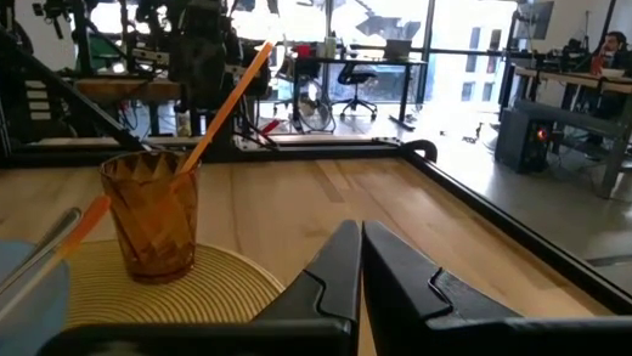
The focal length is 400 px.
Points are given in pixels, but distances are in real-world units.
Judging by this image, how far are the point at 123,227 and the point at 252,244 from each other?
147 mm

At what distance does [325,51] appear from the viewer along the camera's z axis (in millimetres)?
3761

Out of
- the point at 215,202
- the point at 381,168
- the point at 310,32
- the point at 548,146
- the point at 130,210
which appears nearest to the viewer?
the point at 130,210

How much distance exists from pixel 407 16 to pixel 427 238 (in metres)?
4.414

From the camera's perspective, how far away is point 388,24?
4372 millimetres

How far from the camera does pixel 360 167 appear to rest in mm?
735

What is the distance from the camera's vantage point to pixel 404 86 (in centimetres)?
431.0

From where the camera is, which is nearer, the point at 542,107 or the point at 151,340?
the point at 151,340

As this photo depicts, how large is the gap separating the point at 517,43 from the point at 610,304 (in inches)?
151.80

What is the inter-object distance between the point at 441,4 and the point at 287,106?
86.96 inches

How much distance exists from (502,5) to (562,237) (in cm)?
333.9

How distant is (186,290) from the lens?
375mm

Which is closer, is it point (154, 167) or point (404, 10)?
point (154, 167)

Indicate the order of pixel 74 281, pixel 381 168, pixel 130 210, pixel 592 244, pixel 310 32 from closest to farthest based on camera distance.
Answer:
pixel 130 210 < pixel 74 281 < pixel 381 168 < pixel 592 244 < pixel 310 32

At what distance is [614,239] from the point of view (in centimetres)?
213.7

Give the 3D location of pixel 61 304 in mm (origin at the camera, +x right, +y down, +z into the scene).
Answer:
(-188, 94, 300)

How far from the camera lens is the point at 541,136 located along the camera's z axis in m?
3.088

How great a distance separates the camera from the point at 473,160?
11.062ft

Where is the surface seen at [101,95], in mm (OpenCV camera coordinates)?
(-818, -316, 1539)

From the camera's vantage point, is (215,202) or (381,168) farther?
(381,168)

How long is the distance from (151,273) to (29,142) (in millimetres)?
539

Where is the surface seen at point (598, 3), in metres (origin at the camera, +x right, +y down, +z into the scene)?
(2.463, -1.525, 3.318)

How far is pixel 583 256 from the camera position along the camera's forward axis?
196.1cm
